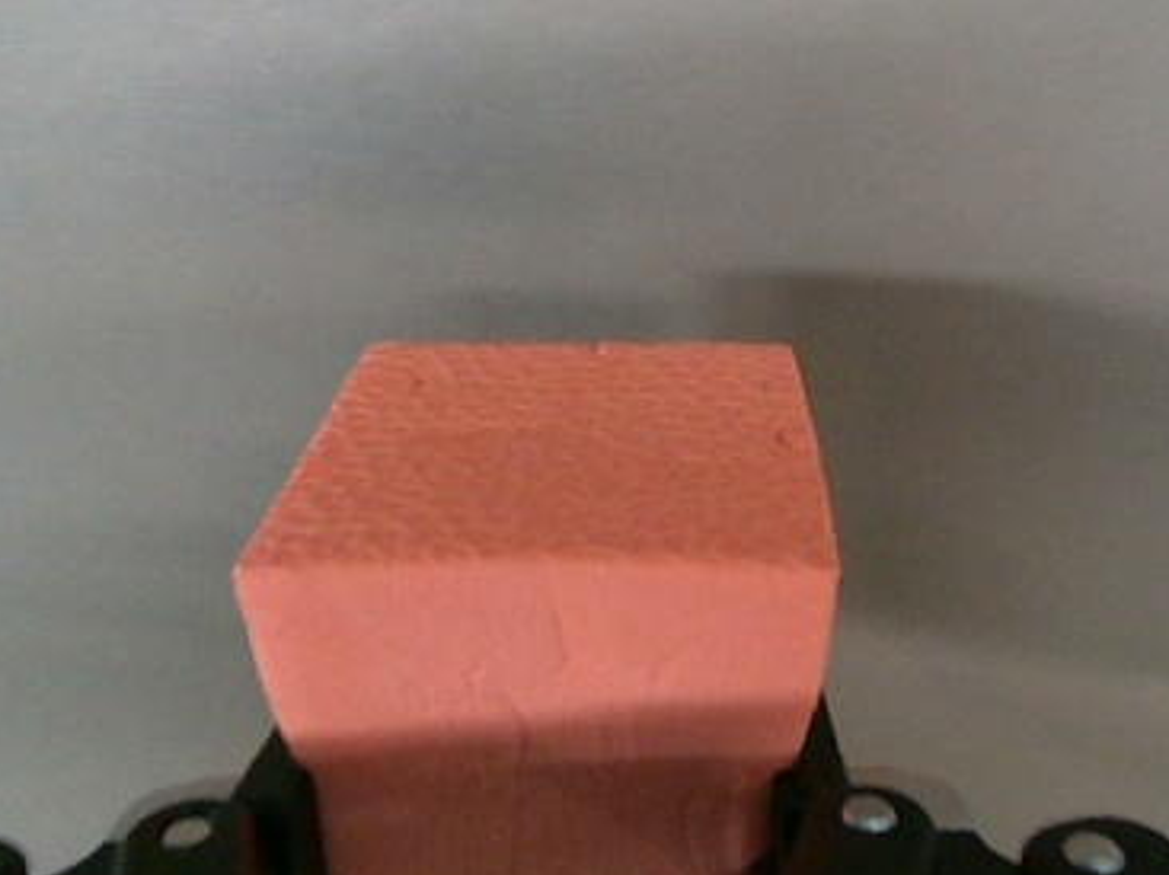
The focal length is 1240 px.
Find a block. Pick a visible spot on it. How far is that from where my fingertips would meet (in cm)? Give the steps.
Where the fingertips would meet: pixel (565, 707), depth ≈ 16.4 cm
Block: pixel (534, 585), depth ≈ 12.1 cm
Ahead = object depth - fingertip depth = 12.1 - 16.4 = -4.3 cm
Right of the fingertips ≈ 0.0 cm
Down from the fingertips ≈ -2.8 cm
Distance = √(ahead² + right² + down²) = √((-4.3)² + 0.0² + (-2.8)²) = 5.1 cm
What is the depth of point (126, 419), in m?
0.263
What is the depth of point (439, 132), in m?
0.228
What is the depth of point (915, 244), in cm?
21.9
